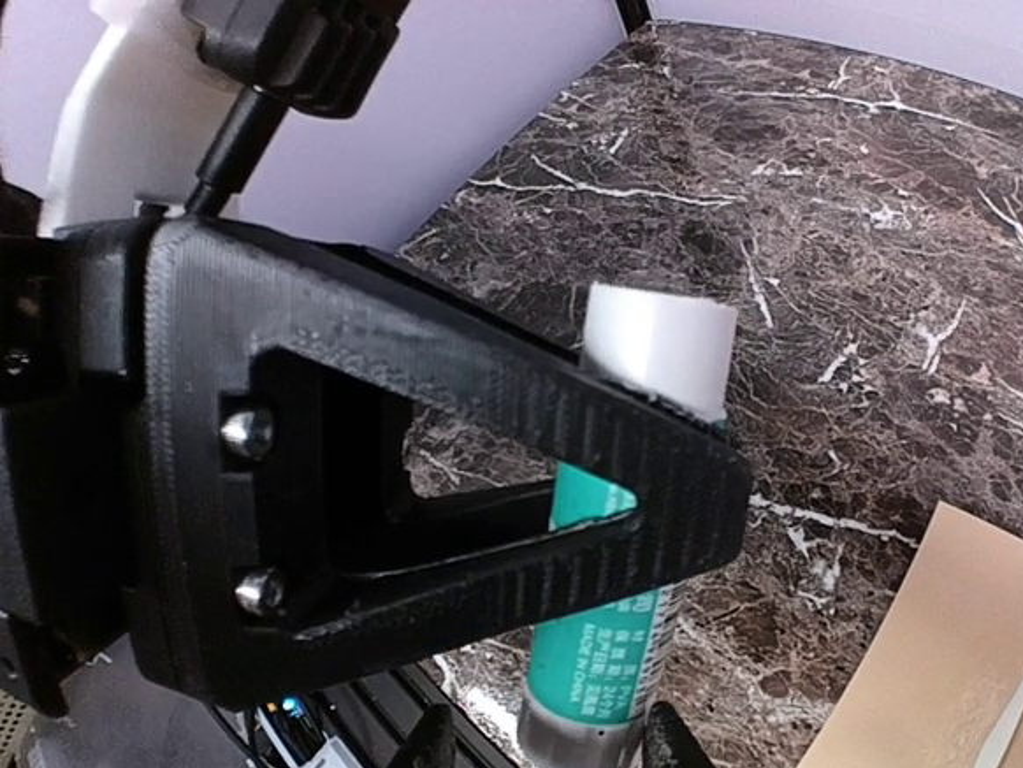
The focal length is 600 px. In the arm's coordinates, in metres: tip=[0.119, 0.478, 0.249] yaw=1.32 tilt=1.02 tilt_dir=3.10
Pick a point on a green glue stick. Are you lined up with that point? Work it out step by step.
Green glue stick: at (661, 343)
Spot straight below the gripper: (548, 729)
Error right in the picture ≈ 0.030 m
Error up in the picture ≈ 0.045 m
Picture right, in the arm's axes = (cos(yaw), sin(yaw)) = (cos(1.32), sin(1.32)) = (0.248, 0.969)
Picture up, in the arm's axes = (-sin(yaw), cos(yaw)) = (-0.969, 0.248)
Move = error right · picture right + error up · picture up = 0.030 · (0.248, 0.969) + 0.045 · (-0.969, 0.248) = (-0.036, 0.040) m
Goal = tip + move = (0.119, 0.478) + (-0.036, 0.040) = (0.083, 0.518) m
Distance to move = √((-0.036)² + 0.040²) = 0.054 m
Lined up (within 0.02 m)? 0.054 ≥ 0.02, so no
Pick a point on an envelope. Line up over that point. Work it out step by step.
Envelope: at (967, 733)
Spot straight below the gripper: (548, 729)
Error right in the picture ≈ 0.144 m
Error up in the picture ≈ -0.024 m
Picture right, in the arm's axes = (cos(yaw), sin(yaw)) = (cos(1.32), sin(1.32)) = (0.248, 0.969)
Picture up, in the arm's axes = (-sin(yaw), cos(yaw)) = (-0.969, 0.248)
Move = error right · picture right + error up · picture up = 0.144 · (0.248, 0.969) + (-0.024) · (-0.969, 0.248) = (0.059, 0.134) m
Goal = tip + move = (0.119, 0.478) + (0.059, 0.134) = (0.178, 0.612) m
Distance to move = √(0.059² + 0.134²) = 0.146 m
Lined up already (within 0.02 m)? 0.146 ≥ 0.02, so no
